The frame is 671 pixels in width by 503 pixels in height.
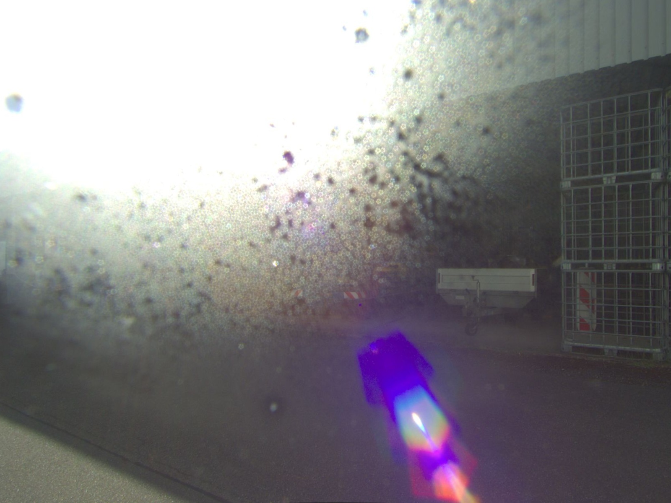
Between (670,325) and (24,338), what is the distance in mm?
10659

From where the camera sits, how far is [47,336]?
8019 millimetres

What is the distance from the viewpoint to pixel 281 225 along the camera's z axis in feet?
33.7

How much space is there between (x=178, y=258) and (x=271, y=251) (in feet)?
38.9

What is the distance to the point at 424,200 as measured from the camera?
2106 centimetres

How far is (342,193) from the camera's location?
20315mm

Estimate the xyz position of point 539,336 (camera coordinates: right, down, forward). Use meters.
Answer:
(3.60, 1.45, 7.23)

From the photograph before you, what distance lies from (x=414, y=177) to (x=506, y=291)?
394 inches

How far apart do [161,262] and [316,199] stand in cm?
831

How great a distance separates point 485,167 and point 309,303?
32.8 ft

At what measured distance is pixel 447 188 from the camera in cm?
1841

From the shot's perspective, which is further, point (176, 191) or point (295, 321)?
point (176, 191)

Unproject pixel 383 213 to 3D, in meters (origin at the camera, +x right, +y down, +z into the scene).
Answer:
(2.72, -2.03, 23.30)

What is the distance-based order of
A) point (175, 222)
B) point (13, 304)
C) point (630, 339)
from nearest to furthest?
1. point (630, 339)
2. point (13, 304)
3. point (175, 222)

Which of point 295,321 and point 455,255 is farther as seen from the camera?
point 455,255

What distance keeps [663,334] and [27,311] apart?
1489 cm

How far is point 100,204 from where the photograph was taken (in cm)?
2627

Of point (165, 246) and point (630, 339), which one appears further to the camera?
point (165, 246)

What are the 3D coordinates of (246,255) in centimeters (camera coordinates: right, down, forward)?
(-240, 10, 1112)

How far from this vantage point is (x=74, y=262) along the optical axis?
16.2 metres

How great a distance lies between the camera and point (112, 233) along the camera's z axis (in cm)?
1987

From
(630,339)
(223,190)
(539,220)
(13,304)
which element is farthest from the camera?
(223,190)

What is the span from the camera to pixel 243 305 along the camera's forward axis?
35.6ft
